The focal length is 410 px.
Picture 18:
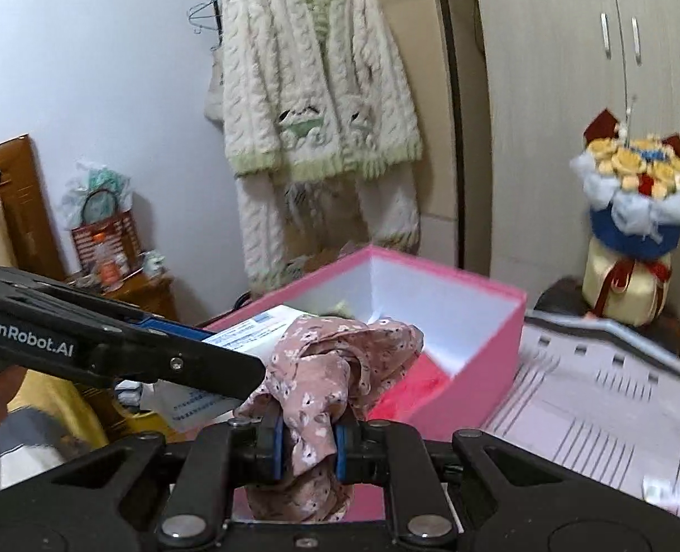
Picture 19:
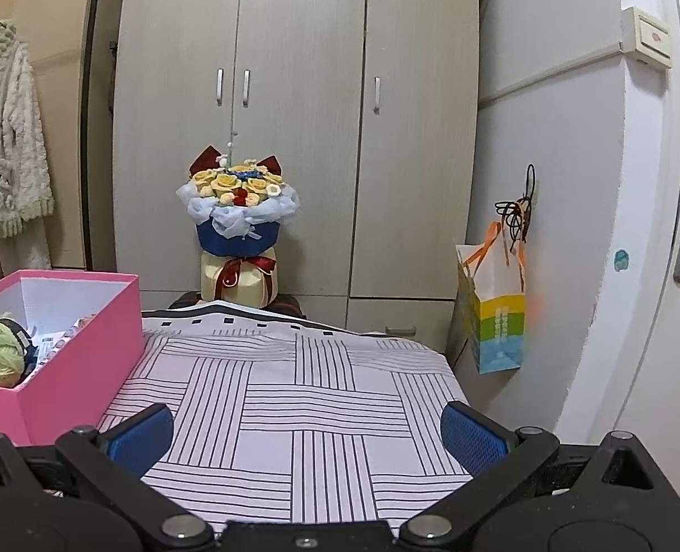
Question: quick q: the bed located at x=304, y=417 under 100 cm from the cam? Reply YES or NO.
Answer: YES

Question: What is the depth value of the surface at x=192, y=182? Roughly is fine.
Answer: About 87 cm

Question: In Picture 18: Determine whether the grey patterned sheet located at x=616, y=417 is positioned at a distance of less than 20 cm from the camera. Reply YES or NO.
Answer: NO

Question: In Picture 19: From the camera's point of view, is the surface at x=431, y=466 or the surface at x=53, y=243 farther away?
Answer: The surface at x=53, y=243

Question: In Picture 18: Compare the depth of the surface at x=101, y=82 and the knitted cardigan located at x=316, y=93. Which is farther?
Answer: The surface at x=101, y=82

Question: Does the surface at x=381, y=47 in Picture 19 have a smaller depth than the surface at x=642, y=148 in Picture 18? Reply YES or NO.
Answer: NO

